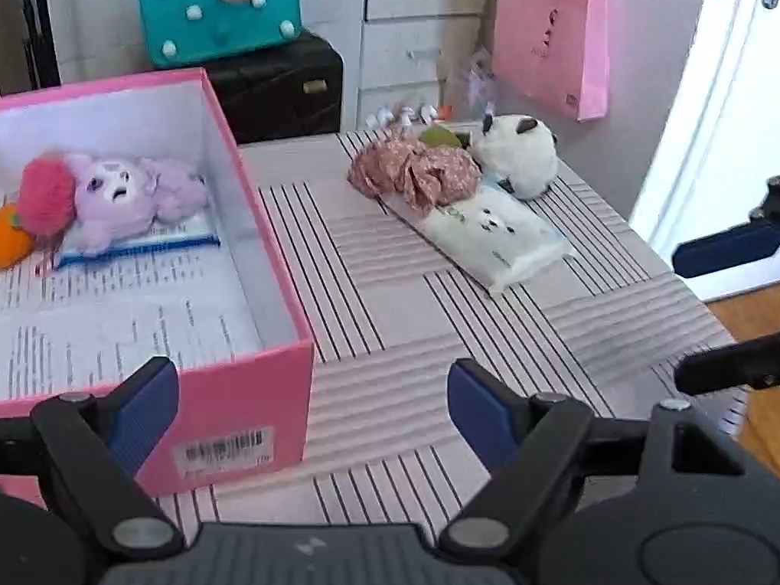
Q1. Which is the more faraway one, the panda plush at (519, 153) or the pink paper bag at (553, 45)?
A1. pink paper bag

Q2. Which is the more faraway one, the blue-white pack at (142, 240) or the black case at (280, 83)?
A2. black case

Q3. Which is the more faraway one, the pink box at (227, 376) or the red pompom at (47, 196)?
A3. red pompom

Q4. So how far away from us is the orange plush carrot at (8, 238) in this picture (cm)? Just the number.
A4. 38.6

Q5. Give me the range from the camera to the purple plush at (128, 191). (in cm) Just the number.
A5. 40.4

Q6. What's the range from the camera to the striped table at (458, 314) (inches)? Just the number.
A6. 15.4

